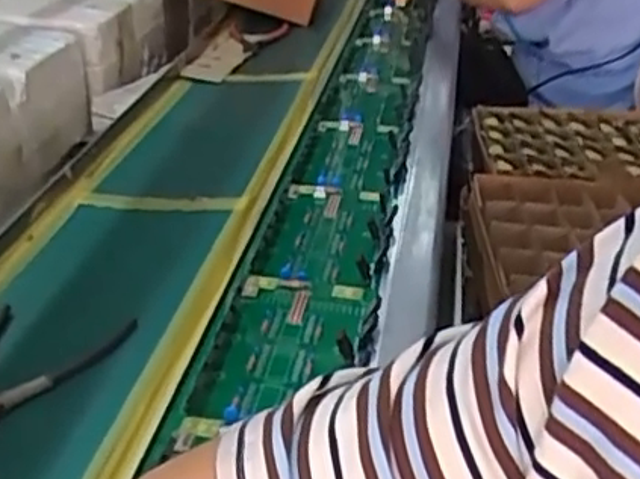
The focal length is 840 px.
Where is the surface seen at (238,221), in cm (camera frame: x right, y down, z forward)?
(-7.5, -1.7, 77.2)

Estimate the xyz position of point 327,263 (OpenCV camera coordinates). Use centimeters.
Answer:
(0.7, 2.1, 73.7)

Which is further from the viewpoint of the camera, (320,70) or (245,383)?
(320,70)

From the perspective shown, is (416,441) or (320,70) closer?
(416,441)

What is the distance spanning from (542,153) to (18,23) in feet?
2.240

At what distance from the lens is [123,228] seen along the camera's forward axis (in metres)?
0.806

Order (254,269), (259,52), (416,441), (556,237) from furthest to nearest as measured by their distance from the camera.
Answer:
(259,52) → (556,237) → (254,269) → (416,441)

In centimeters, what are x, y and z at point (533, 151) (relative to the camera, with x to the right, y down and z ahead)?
(25.9, -10.7, 102.5)

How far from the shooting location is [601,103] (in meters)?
1.378

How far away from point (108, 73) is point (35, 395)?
675 millimetres

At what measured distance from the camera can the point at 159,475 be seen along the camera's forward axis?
345mm

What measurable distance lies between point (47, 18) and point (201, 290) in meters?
0.582

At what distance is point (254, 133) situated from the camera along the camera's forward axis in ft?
3.484

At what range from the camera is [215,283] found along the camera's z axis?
27.25 inches

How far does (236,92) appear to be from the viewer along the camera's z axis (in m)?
1.101

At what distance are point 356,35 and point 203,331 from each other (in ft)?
2.689

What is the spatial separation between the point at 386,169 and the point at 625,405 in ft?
2.246

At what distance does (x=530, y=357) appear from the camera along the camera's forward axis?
26.7 centimetres

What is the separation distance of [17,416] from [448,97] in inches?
28.53

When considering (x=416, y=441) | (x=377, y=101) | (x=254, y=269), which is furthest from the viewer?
(x=377, y=101)

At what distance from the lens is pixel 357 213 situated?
815mm

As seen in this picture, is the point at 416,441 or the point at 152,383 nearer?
the point at 416,441

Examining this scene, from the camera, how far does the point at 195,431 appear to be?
0.552 metres
